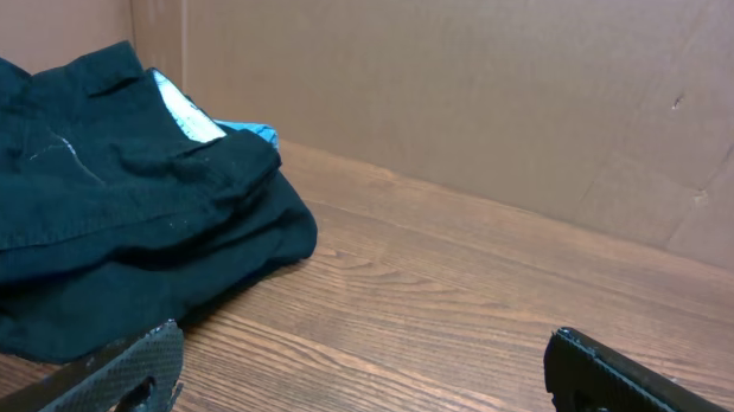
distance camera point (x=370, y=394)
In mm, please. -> 272 mm
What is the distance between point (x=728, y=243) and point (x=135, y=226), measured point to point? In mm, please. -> 769 mm
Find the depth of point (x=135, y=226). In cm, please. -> 22.8 cm
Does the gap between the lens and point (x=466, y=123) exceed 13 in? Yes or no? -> yes
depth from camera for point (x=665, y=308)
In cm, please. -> 45.0 cm
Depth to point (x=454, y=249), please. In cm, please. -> 46.3 cm
